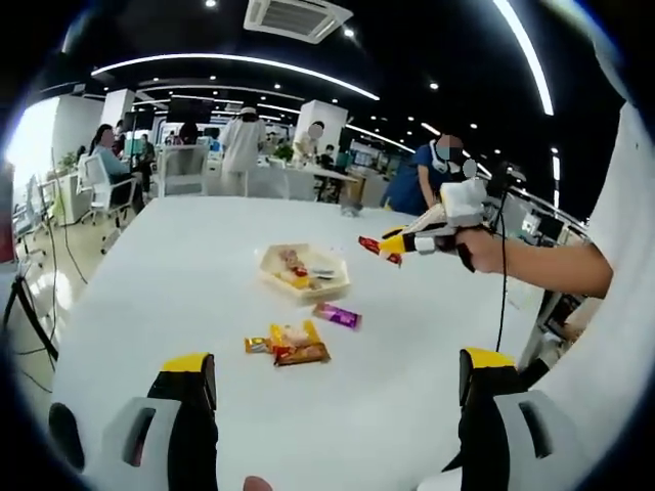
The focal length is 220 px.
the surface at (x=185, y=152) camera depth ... 138.3cm
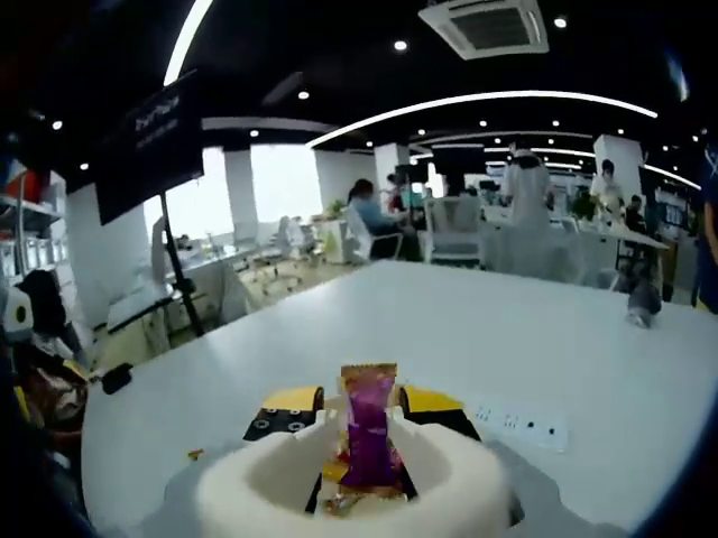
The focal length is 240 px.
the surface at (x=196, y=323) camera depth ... 75.6cm
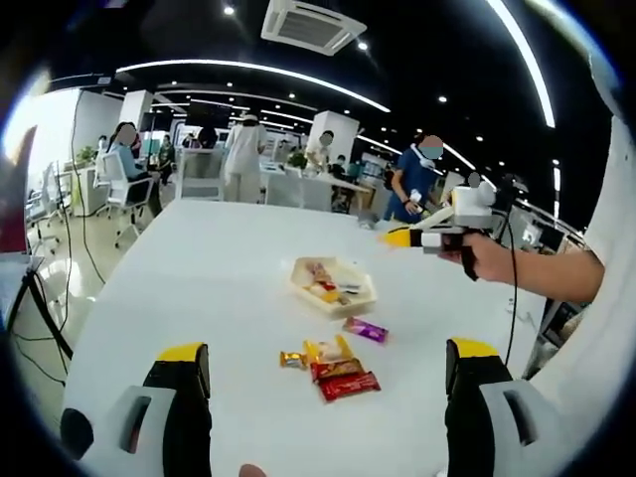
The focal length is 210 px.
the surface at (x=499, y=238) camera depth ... 159.4cm
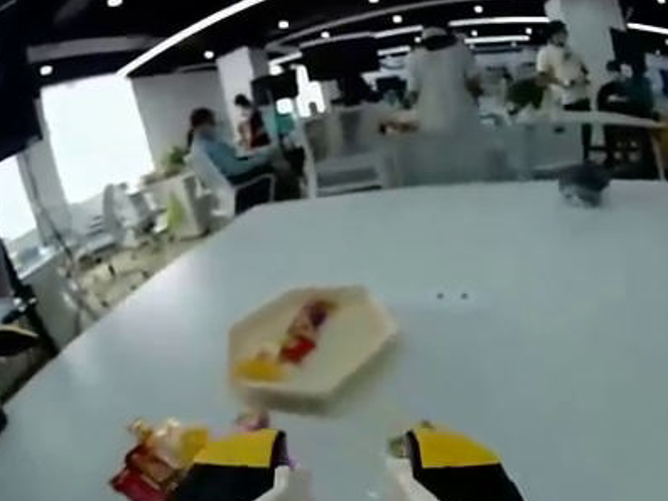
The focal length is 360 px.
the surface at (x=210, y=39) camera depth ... 499.0cm
